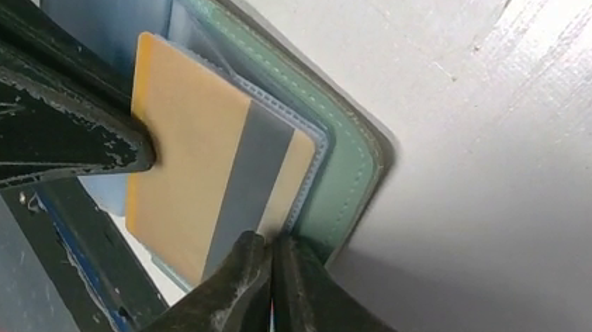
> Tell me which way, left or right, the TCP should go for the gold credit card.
Left
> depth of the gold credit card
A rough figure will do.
15 centimetres
